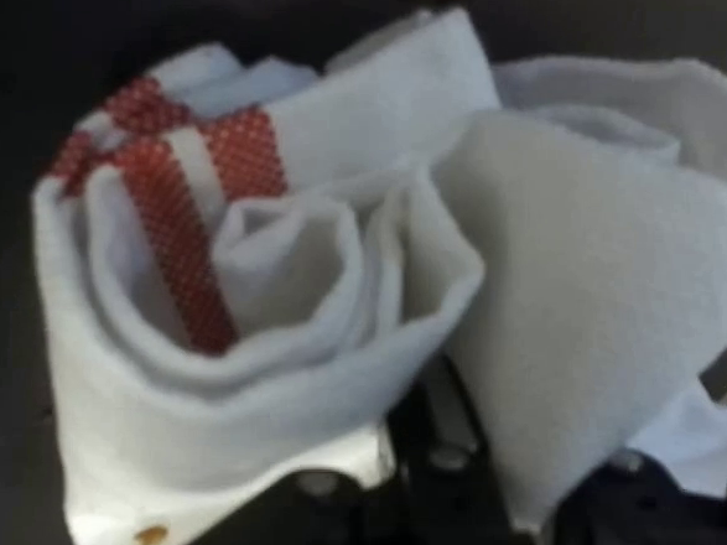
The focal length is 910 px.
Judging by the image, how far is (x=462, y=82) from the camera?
0.145 meters

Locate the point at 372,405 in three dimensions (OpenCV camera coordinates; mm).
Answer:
(1, 20, 137)

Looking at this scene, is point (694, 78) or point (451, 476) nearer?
point (451, 476)

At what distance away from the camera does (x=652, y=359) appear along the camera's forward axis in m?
0.129

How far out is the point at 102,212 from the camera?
0.441 ft

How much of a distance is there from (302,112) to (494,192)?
1.24 inches

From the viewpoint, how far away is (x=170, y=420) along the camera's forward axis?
130mm

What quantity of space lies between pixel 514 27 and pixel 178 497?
10.2cm

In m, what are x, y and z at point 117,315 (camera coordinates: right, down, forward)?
(-0.036, 0.006, 0.130)

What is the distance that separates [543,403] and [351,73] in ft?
0.188

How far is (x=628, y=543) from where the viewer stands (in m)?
0.113

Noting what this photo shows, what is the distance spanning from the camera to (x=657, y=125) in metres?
0.155

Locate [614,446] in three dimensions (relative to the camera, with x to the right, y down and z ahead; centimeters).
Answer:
(3.6, 2.5, 13.0)

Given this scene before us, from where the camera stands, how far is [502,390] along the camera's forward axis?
13.6 centimetres

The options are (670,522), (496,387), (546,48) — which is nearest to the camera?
(670,522)

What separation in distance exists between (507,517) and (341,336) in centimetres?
3.7

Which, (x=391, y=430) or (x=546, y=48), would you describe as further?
(x=546, y=48)

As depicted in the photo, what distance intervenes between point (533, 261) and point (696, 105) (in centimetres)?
4.5

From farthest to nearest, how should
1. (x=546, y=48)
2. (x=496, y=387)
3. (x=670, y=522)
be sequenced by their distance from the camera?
1. (x=546, y=48)
2. (x=496, y=387)
3. (x=670, y=522)

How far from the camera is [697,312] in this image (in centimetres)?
13.0

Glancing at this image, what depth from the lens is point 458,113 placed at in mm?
146

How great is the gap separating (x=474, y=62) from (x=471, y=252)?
0.103 ft
